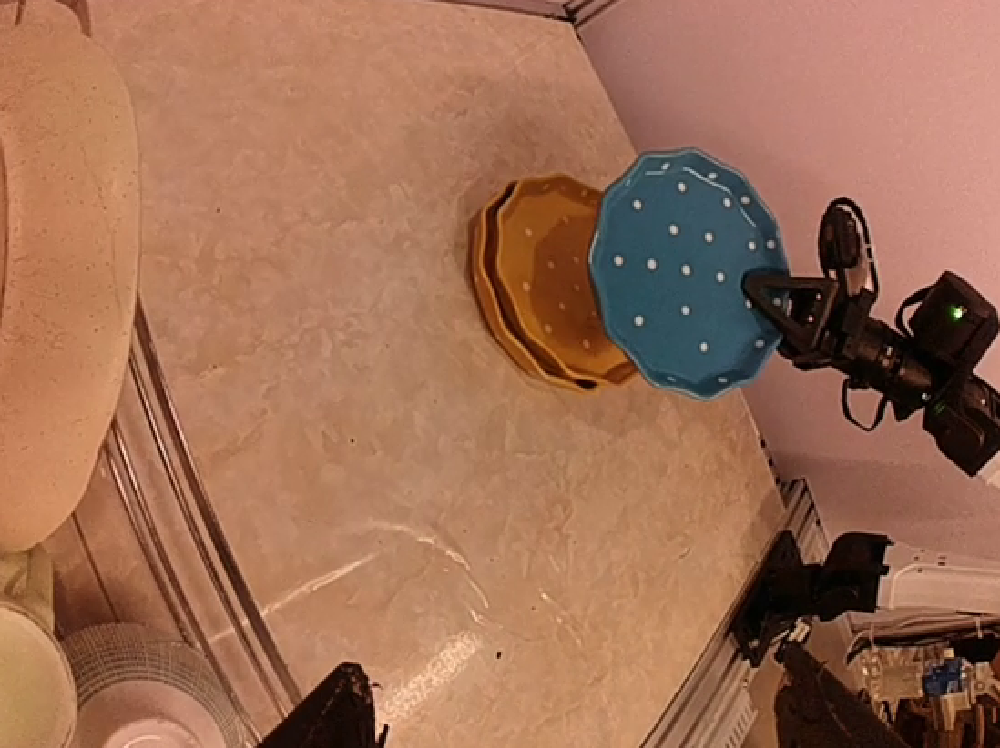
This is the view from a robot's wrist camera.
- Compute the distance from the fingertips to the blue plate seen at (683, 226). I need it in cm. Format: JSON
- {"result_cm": 44.4}
